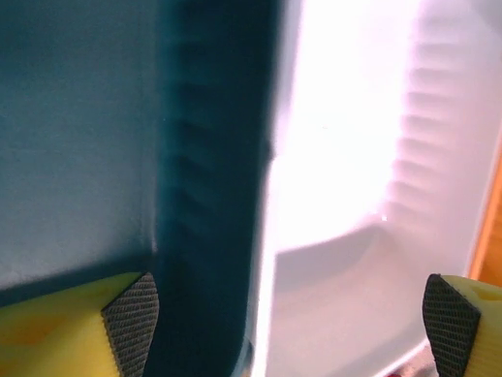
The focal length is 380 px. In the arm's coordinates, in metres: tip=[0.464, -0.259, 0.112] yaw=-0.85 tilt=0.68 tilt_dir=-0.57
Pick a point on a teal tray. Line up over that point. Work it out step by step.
Teal tray: at (62, 97)
Going straight down, the gripper lands at: (163, 184)
Gap right in the image ≈ -0.032 m
Gap up in the image ≈ 0.040 m
Image right, in the arm's axes = (cos(yaw), sin(yaw)) = (cos(-0.85), sin(-0.85)) = (0.660, -0.751)
Image up, in the arm's axes = (-sin(yaw), cos(yaw)) = (0.751, 0.660)
Move = gap right · image right + gap up · image up = -0.032 · (0.660, -0.751) + 0.040 · (0.751, 0.660) = (0.009, 0.050) m
New position = tip + move = (0.464, -0.259) + (0.009, 0.050) = (0.473, -0.209) m
Distance to move = √(0.009² + 0.050²) = 0.051 m
Already lined up (within 0.02 m)? 0.051 ≥ 0.02, so no
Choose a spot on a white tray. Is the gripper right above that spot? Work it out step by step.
White tray: at (362, 116)
Going straight down, the gripper lands at: (163, 184)
Gap right in the image ≈ 0.127 m
Gap up in the image ≈ 0.013 m
Image right, in the arm's axes = (cos(yaw), sin(yaw)) = (cos(-0.85), sin(-0.85)) = (0.660, -0.751)
Image up, in the arm's axes = (-sin(yaw), cos(yaw)) = (0.751, 0.660)
Move = gap right · image right + gap up · image up = 0.127 · (0.660, -0.751) + 0.013 · (0.751, 0.660) = (0.094, -0.087) m
New position = tip + move = (0.464, -0.259) + (0.094, -0.087) = (0.558, -0.346) m
Distance to move = √(0.094² + (-0.087)²) = 0.128 m
Lined up (within 0.02 m)? 0.128 ≥ 0.02, so no
